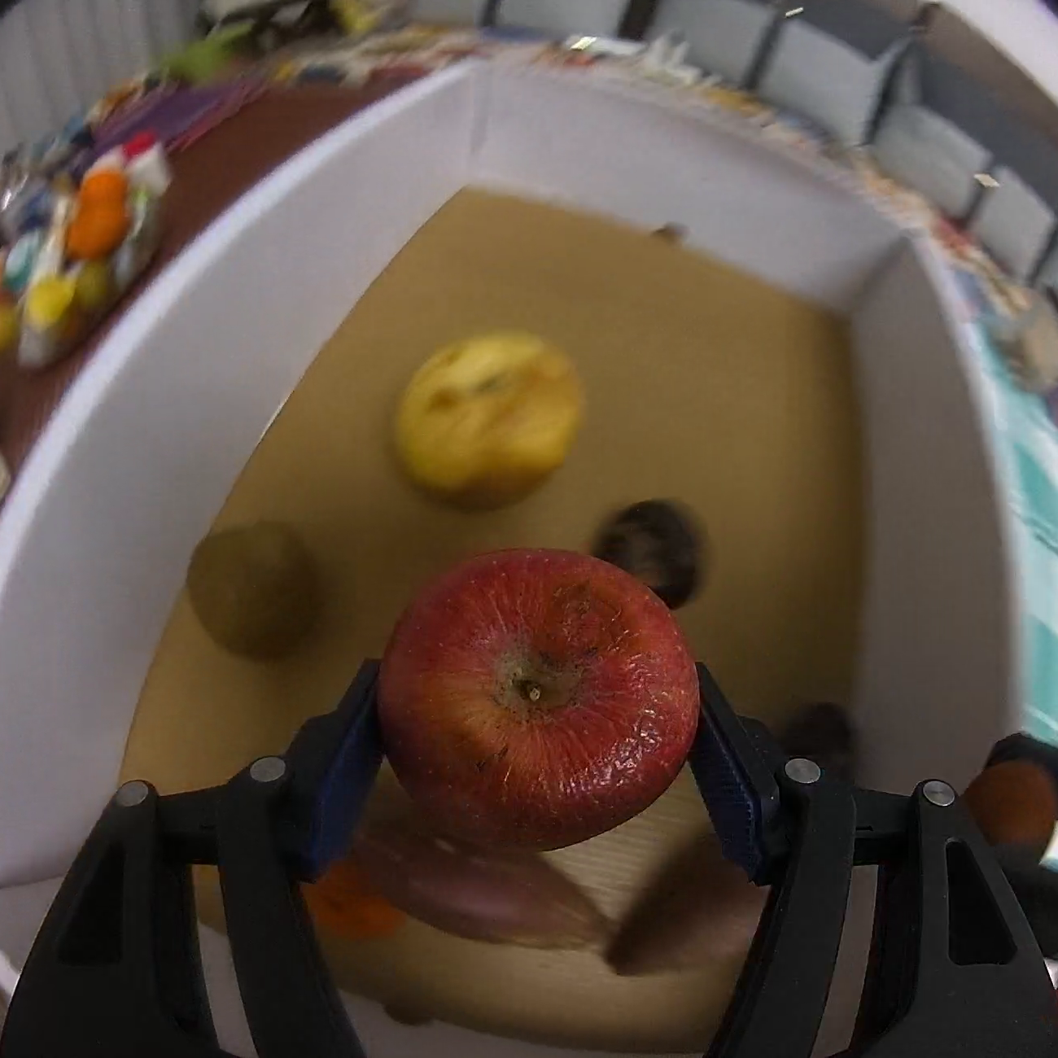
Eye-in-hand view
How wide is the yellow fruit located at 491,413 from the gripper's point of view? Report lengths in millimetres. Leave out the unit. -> 60
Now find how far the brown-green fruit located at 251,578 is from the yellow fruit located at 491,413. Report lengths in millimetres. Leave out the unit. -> 93
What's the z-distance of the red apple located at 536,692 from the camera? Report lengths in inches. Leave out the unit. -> 3.4
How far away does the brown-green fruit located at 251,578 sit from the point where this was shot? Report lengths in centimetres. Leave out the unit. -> 13.8
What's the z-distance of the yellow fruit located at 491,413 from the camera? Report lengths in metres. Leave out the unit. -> 0.158
